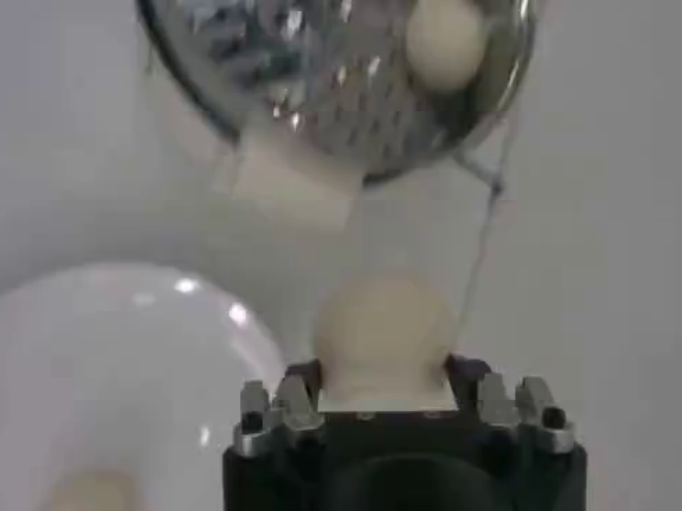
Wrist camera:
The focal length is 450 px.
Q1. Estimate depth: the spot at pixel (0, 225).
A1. It's about 39.5 cm away.

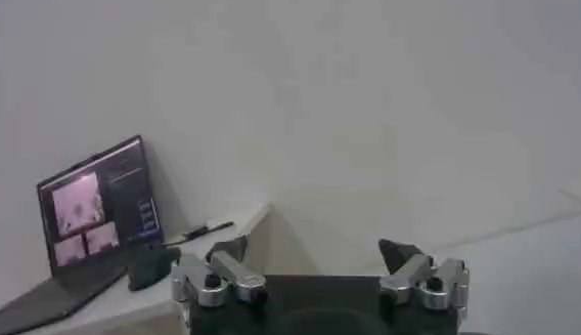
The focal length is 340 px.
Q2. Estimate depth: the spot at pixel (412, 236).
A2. It's about 67.0 cm away.

